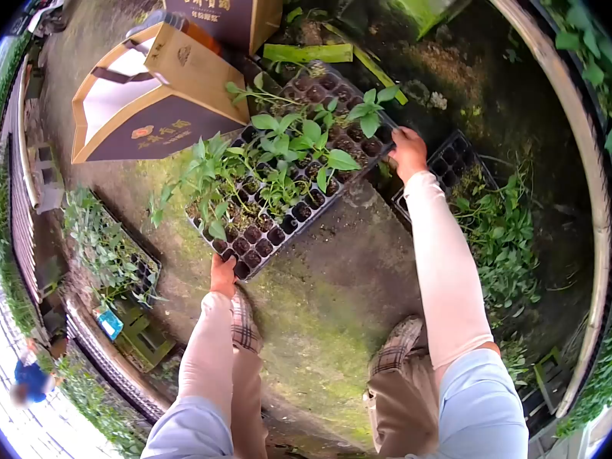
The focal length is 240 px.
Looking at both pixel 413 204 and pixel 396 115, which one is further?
pixel 396 115

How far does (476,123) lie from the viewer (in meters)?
0.512

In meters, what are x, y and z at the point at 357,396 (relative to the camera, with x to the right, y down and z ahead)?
(0.206, 0.673, 0.757)

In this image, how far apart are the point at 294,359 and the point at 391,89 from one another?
2.673ft

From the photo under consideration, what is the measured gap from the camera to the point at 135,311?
29.40 inches

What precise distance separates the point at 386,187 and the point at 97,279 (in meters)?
0.990

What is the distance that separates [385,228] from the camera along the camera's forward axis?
564 mm

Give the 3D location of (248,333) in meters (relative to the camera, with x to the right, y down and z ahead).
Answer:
(-0.171, 0.306, 0.635)

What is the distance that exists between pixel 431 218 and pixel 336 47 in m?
0.508

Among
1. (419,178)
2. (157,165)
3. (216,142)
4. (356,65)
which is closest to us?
(419,178)

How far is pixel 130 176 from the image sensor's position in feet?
2.147

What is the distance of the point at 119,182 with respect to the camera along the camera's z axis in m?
0.671

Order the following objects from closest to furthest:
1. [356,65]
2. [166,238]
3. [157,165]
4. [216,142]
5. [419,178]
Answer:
1. [419,178]
2. [216,142]
3. [356,65]
4. [157,165]
5. [166,238]

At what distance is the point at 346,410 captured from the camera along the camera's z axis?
788 millimetres

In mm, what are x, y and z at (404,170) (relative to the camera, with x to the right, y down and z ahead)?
(178, -107, 391)

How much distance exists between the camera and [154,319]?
787 mm

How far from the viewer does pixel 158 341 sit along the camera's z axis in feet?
2.650

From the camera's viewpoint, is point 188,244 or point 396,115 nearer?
point 396,115

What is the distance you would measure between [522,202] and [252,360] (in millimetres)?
984

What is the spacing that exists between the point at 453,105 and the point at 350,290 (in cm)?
61.8

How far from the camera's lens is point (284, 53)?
20.88 inches

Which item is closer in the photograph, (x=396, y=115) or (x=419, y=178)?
(x=419, y=178)

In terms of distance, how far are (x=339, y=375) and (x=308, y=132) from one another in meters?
0.777
